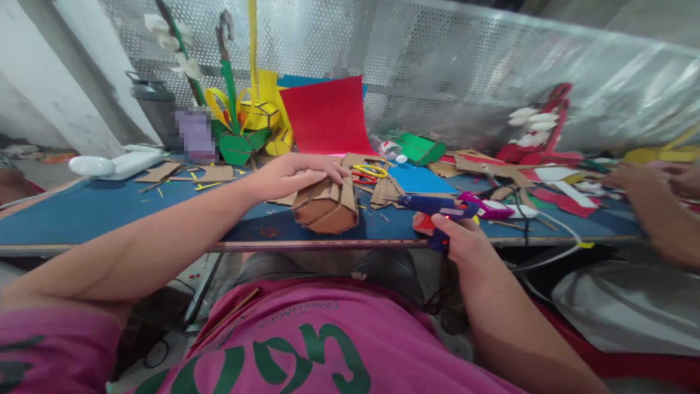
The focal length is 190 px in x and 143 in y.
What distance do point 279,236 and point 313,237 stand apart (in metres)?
0.055

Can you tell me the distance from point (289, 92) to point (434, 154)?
0.511 m

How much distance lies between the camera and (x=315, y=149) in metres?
0.664

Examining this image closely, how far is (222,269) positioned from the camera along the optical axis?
0.968m

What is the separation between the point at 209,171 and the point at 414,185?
517 millimetres

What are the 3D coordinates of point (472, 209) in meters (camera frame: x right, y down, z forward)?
(0.160, 0.024, 0.278)

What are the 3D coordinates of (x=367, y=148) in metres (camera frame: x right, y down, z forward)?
(0.055, -0.223, 0.697)

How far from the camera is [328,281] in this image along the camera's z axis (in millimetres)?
409

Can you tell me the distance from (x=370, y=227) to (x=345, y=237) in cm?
5.4

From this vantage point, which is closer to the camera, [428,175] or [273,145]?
[273,145]

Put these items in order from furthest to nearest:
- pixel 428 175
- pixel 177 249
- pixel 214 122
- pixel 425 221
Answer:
pixel 428 175, pixel 214 122, pixel 425 221, pixel 177 249

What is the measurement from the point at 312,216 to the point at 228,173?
0.979 feet

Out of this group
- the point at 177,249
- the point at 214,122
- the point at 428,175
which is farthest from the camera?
the point at 428,175

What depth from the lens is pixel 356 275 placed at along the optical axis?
1.424ft

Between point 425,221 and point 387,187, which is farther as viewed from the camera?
point 387,187

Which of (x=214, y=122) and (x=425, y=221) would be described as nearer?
(x=425, y=221)

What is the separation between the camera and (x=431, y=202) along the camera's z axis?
274 mm

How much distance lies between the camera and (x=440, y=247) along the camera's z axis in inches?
12.07

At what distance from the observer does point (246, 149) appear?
476mm

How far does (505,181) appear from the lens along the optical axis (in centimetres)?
65.9

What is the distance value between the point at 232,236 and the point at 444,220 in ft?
1.013

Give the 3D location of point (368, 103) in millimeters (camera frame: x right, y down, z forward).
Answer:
(57, -420, 689)

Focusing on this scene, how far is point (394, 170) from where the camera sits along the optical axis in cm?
60.6
